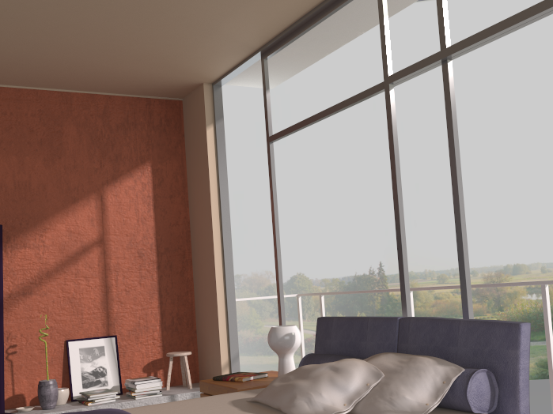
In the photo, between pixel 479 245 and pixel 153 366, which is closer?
pixel 153 366

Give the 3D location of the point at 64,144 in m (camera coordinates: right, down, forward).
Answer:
(-1.97, -0.57, 6.70)

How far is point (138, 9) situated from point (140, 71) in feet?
4.50

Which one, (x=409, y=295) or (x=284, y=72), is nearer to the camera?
(x=409, y=295)

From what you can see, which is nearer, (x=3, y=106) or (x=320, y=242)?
(x=3, y=106)

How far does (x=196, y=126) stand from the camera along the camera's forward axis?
274 inches

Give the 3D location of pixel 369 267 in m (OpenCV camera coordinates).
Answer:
(3.07, 2.01, 23.09)

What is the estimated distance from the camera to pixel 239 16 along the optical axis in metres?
5.24

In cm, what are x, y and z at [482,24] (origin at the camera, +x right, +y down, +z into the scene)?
(677, -601, 2312)

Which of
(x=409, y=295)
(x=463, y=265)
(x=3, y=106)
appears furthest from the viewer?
(x=3, y=106)

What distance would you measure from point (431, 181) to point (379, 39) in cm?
511

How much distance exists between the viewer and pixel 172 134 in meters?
7.21

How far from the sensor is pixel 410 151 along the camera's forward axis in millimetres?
23180

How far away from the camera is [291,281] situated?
77.3ft

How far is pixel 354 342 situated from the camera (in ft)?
13.0

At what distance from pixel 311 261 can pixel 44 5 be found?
19086 millimetres

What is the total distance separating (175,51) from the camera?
5905 mm

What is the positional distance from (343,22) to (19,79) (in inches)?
116

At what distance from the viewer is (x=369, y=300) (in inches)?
904

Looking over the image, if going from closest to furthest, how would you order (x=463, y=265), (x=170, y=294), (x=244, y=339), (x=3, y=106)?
(x=463, y=265), (x=3, y=106), (x=170, y=294), (x=244, y=339)

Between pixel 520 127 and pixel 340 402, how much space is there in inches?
833

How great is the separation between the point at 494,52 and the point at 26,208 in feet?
64.4

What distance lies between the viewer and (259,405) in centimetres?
352
